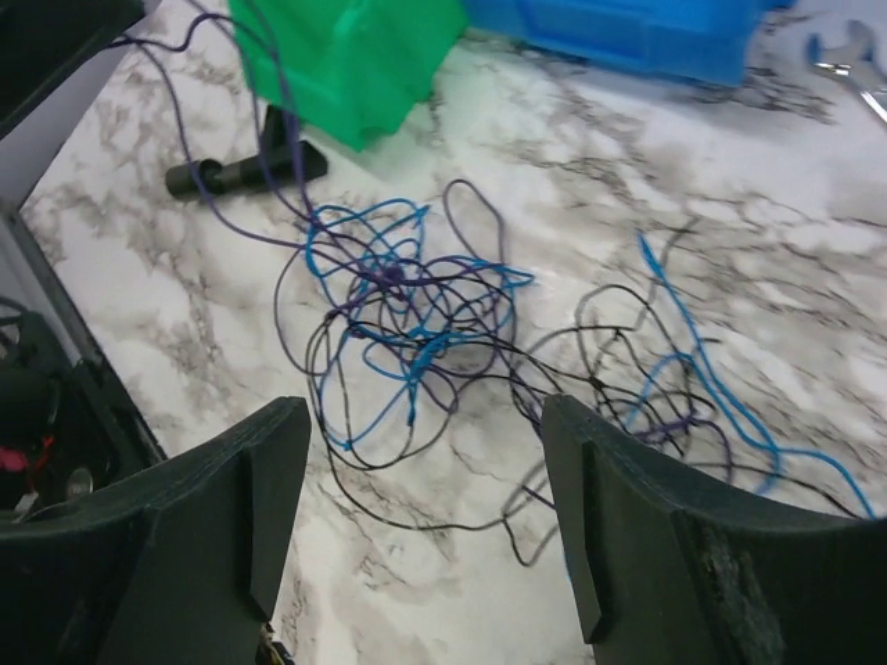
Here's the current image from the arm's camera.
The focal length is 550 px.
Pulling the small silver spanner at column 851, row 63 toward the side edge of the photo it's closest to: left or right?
right
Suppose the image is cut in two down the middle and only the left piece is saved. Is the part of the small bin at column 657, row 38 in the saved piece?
no
